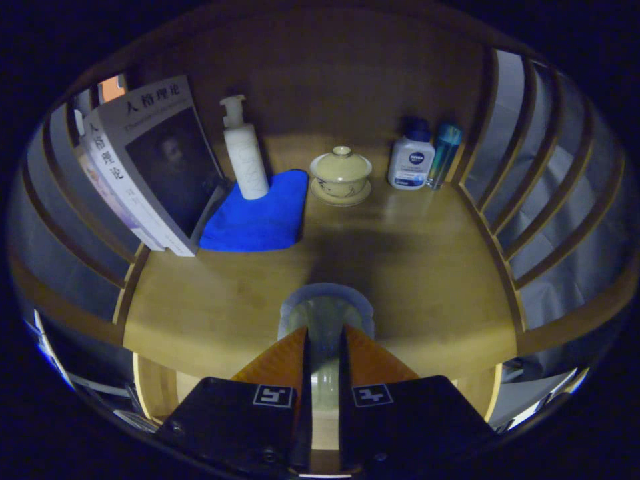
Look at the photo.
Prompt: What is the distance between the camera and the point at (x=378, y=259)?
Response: Approx. 24 centimetres

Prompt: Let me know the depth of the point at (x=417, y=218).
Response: Approx. 28 centimetres

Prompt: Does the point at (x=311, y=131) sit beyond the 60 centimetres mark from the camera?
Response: No

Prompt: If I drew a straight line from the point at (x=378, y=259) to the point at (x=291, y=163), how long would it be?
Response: Approx. 21 centimetres

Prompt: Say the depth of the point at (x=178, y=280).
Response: Approx. 24 centimetres

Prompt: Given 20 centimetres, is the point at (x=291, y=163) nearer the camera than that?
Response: No

